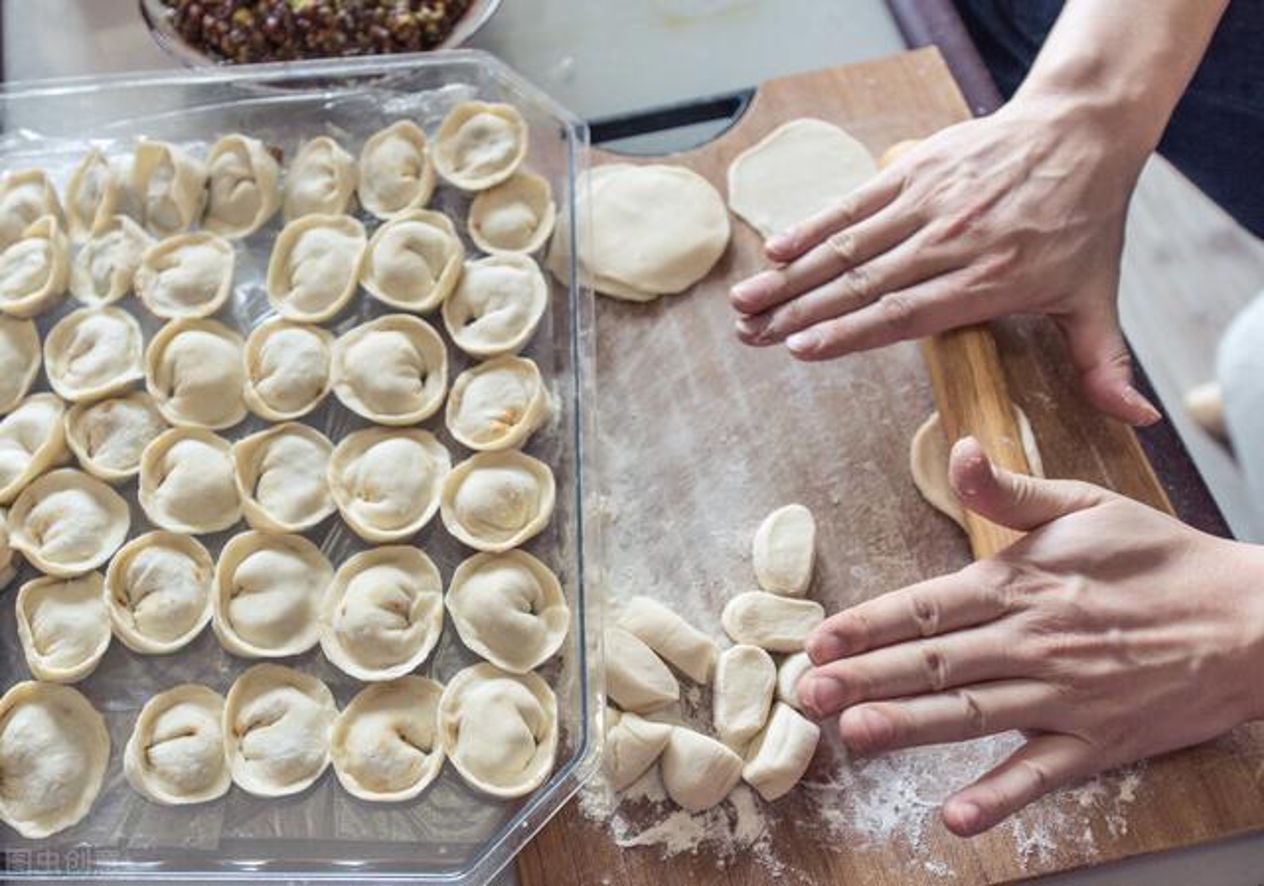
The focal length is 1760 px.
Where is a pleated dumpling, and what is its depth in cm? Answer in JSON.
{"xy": [382, 612], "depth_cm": 66.1}
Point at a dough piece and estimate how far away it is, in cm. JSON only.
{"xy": [644, 231], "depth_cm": 75.6}
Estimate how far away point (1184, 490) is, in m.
0.716
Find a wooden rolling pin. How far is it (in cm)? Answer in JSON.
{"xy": [974, 403], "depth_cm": 69.4}
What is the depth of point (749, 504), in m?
0.708
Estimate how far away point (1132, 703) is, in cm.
62.0
